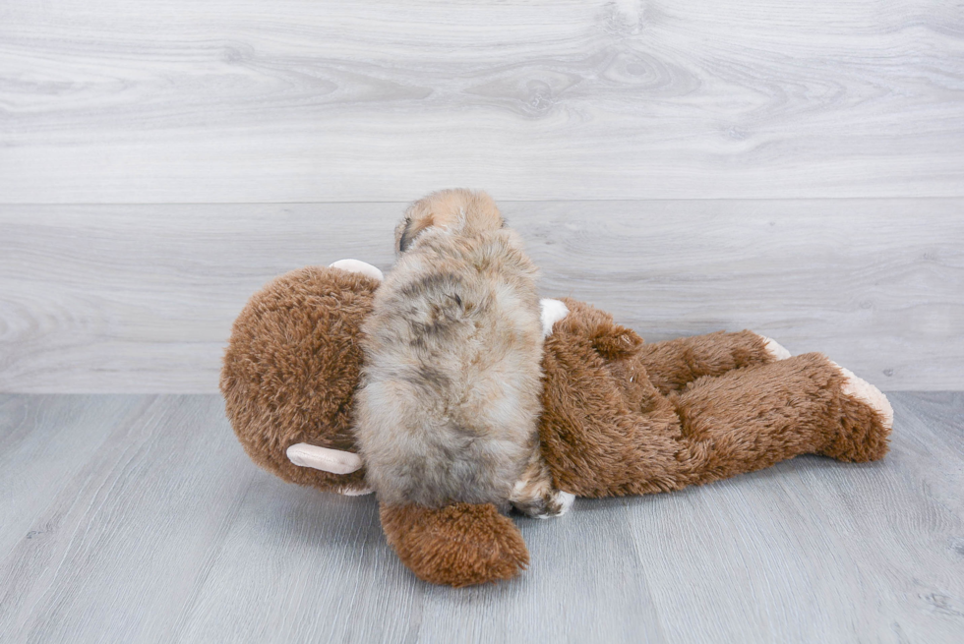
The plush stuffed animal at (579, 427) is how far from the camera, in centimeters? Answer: 69.6 centimeters.
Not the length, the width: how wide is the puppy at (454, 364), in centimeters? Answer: 12.6 centimeters.
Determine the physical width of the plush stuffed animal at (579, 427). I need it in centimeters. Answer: 21.0 centimeters.
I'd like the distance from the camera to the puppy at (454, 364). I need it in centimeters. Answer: 62.1 centimeters.
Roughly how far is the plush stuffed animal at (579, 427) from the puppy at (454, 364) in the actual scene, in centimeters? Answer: 13.4 centimeters.
